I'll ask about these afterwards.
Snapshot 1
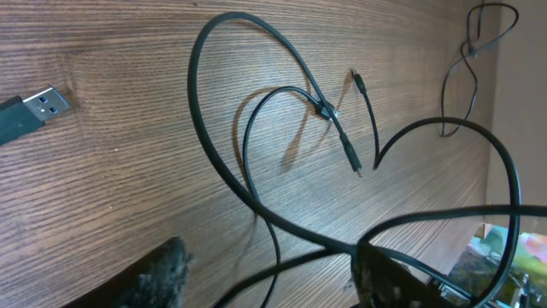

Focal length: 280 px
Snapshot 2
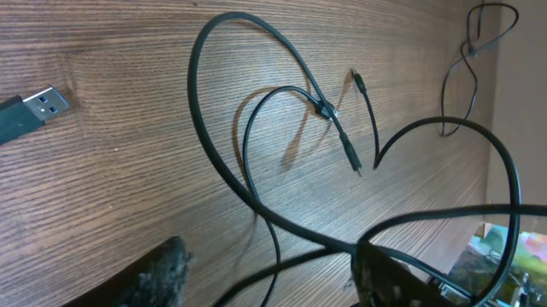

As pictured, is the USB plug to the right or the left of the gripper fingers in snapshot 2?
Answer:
left
